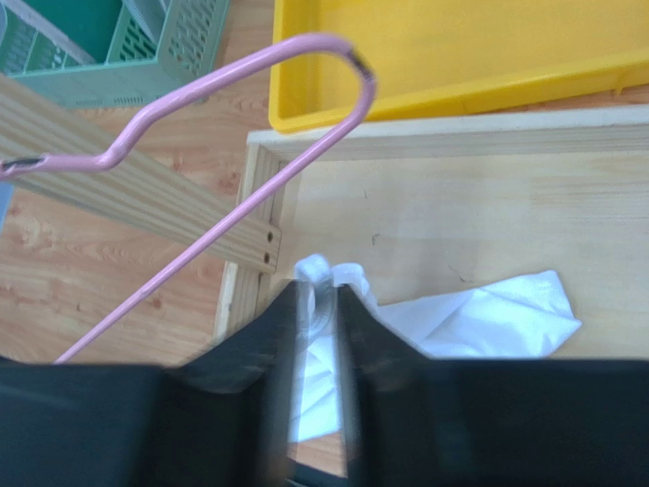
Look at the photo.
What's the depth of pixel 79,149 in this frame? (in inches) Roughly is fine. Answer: 9 inches.
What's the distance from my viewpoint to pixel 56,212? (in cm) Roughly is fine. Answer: 63 centimetres.
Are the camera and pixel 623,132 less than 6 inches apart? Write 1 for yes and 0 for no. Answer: 0
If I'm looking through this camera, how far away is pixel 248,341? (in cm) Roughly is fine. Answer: 9 centimetres.
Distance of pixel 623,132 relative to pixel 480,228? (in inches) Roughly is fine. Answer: 5 inches.
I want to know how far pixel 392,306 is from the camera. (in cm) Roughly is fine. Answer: 40 centimetres.
